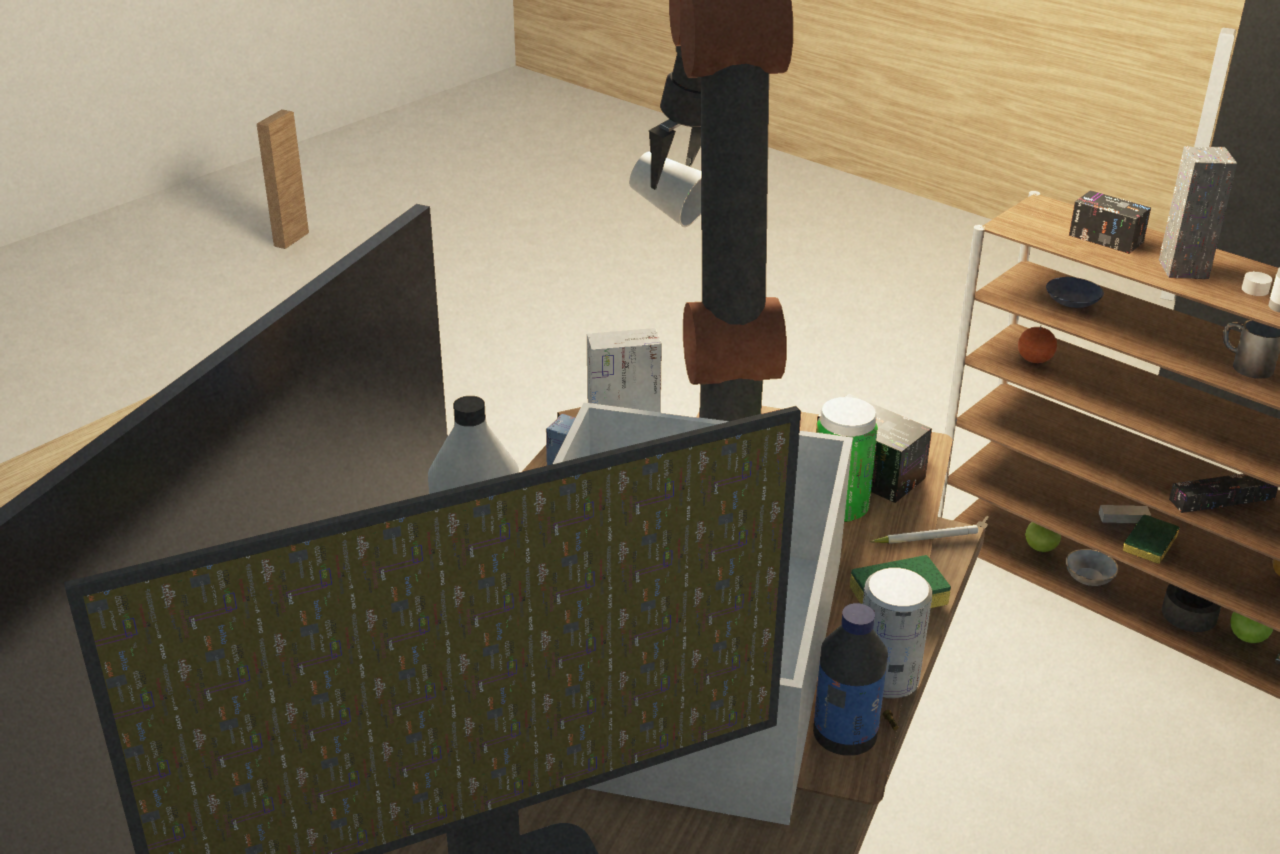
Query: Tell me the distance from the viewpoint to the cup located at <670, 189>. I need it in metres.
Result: 2.09 meters.
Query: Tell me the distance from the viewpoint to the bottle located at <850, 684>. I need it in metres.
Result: 1.38 meters.
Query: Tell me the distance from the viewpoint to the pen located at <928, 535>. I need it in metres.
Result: 1.71 meters.
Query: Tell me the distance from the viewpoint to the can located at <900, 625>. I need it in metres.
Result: 1.43 meters.
